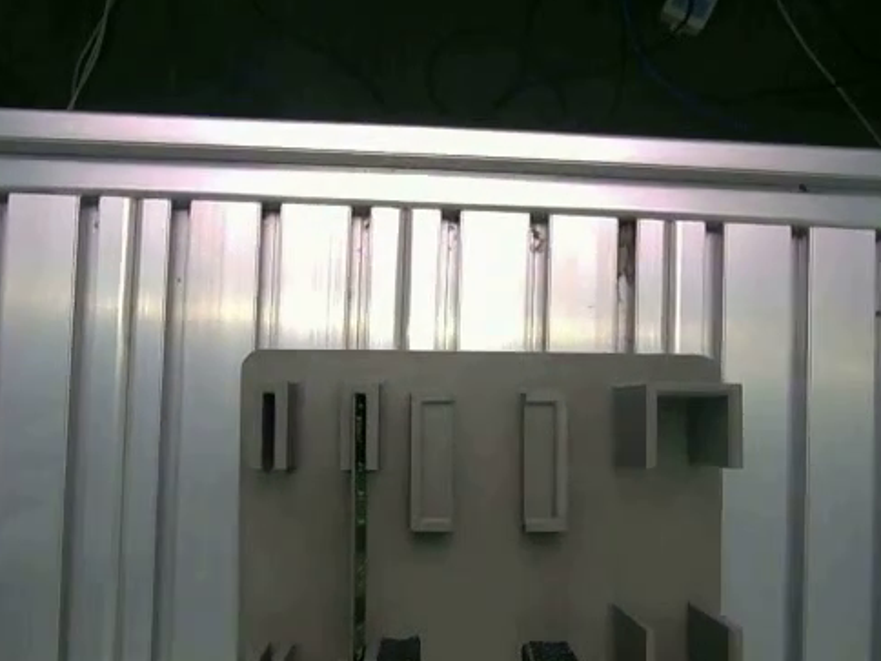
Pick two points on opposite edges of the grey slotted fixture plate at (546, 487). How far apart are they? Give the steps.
True size ≈ 20.6 cm
Edges: (239, 579), (719, 579)
Apparent size = 719 − 239 = 480 px
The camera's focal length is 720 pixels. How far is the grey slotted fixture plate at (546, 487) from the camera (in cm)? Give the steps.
Distance from the camera = focal length × true size ÷ apparent size = 720 × 20.6 ÷ 480 = 30.9 cm
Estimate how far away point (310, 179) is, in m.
0.320
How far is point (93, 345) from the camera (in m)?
0.315
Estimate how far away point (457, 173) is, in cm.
32.7
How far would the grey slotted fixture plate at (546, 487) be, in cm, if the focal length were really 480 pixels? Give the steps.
Distance from the camera = focal length × true size ÷ apparent size = 480 × 20.6 ÷ 480 = 20.6 cm
